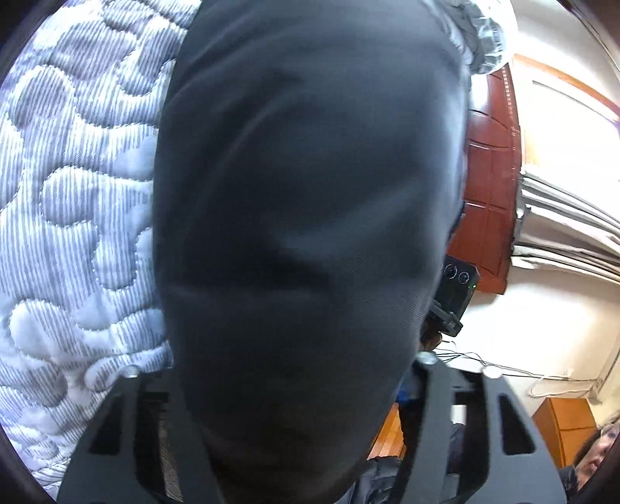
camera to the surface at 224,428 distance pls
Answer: 0.055 m
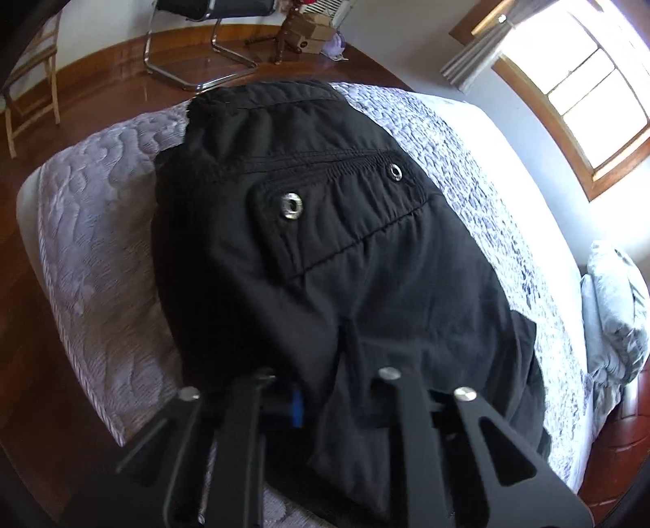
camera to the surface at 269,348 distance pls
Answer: 0.089 m
